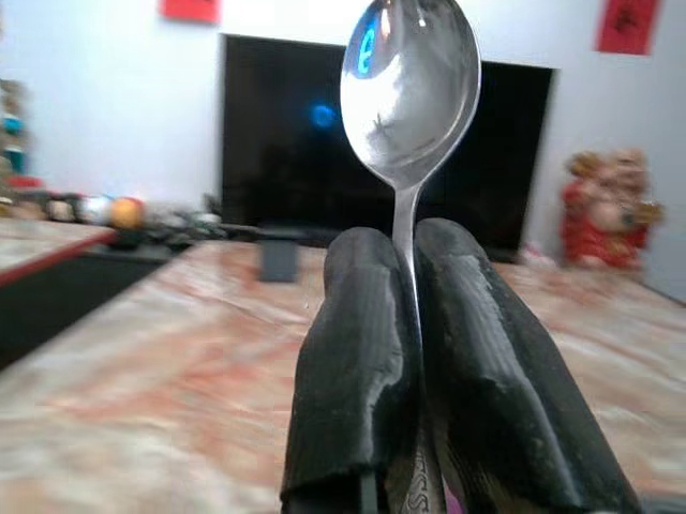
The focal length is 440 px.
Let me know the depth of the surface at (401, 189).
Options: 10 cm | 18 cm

10 cm

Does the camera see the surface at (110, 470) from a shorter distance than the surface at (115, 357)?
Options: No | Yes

Yes

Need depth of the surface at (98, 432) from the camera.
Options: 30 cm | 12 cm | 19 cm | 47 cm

30 cm

